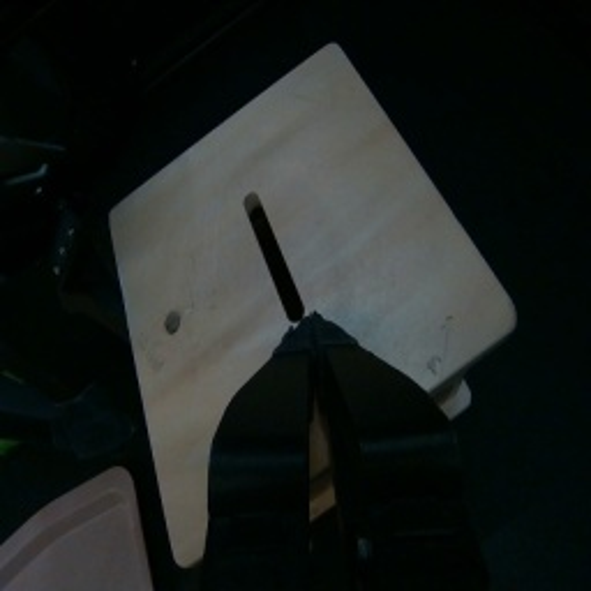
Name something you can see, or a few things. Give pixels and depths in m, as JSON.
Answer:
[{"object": "slotted top panel", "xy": [349, 220], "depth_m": 0.168}]

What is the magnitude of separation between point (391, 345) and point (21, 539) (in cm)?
29.0

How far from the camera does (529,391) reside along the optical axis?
0.721ft

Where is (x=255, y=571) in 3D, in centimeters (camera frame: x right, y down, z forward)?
(-0.8, 3.8, 6.6)

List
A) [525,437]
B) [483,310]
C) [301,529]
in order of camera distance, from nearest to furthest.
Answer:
[301,529], [483,310], [525,437]

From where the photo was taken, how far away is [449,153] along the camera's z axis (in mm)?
291

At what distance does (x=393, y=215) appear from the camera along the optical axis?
0.535ft

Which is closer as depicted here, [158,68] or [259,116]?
[259,116]

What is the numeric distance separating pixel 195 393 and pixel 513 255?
0.222 metres

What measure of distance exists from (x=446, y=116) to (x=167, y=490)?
293 mm

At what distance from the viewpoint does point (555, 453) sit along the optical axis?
0.206 m

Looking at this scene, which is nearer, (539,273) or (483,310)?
(483,310)

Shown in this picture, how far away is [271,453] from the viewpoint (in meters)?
0.073

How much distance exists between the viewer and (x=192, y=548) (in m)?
0.137

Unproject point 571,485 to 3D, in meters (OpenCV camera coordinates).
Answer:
(0.152, 0.080, 0.199)

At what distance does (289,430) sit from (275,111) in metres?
0.156

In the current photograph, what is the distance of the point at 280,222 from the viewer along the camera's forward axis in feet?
0.577

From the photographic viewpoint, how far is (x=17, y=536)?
26.3 centimetres
